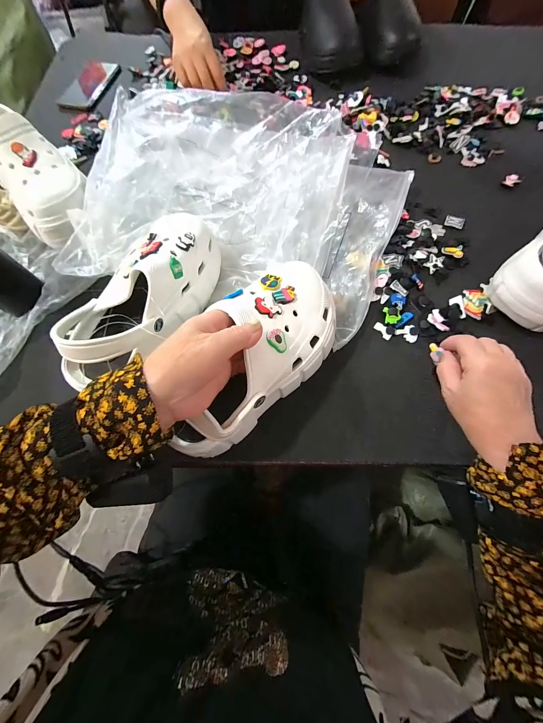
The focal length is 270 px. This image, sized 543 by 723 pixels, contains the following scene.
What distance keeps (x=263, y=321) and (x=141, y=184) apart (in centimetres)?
28.7

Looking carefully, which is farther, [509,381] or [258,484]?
[258,484]

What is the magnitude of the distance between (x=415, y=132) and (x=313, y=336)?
497 mm

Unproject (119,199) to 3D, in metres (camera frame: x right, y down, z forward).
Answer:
(-0.203, -0.217, 0.366)

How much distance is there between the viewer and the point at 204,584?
0.31 metres

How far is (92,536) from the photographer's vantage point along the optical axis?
101.1 cm

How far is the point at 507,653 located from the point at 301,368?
315 mm

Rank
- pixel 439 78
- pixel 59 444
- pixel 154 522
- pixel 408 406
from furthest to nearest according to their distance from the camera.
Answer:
pixel 439 78 → pixel 154 522 → pixel 408 406 → pixel 59 444

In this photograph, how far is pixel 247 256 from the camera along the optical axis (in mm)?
391

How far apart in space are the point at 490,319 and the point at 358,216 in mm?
235

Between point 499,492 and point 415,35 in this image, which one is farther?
point 415,35

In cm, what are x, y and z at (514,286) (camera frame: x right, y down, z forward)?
(28.5, -8.8, 32.3)

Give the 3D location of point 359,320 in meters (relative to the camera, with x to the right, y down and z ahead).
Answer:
(0.117, -0.055, 0.365)

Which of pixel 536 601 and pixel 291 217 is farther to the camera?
pixel 291 217

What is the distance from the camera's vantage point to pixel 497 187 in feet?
1.56

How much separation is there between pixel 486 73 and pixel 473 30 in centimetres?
12.1

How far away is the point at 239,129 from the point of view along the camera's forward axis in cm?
41.8

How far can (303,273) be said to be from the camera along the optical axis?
1.021ft

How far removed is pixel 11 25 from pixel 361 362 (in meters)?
1.29

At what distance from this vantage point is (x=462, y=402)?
27.8 centimetres

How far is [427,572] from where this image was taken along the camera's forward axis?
59.6 cm

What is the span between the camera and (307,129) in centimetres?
37.1

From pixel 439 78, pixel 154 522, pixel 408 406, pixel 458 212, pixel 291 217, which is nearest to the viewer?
pixel 408 406
